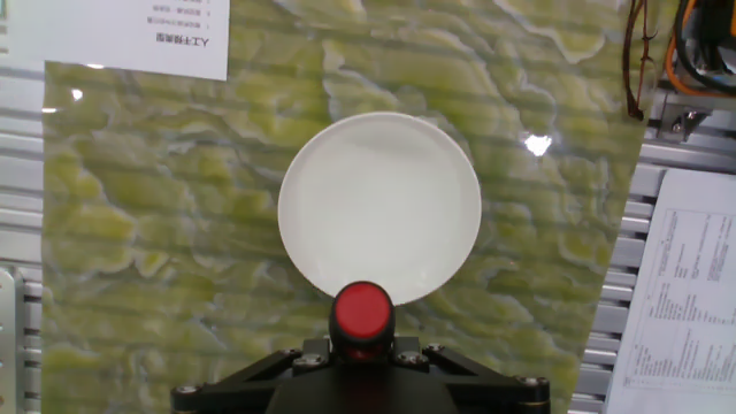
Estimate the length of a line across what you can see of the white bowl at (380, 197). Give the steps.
Actual size ~ 18.2 cm
Edge pixels: (279, 193), (480, 219)
Size in pixels = sqrt((480 - 279)**2 + (219 - 193)**2) = 203 px
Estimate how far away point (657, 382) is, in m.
0.604
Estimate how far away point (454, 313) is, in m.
0.579
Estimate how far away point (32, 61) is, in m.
0.506
